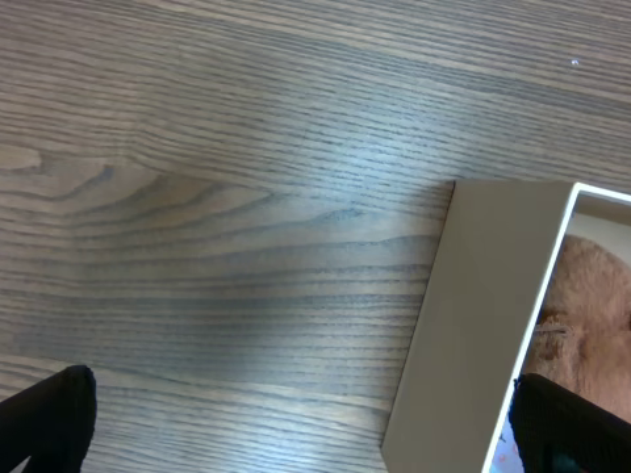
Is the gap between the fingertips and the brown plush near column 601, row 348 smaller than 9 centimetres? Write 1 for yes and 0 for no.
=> 0
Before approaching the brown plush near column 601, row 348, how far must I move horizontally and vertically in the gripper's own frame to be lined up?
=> 11.8 centimetres right, 4.2 centimetres down
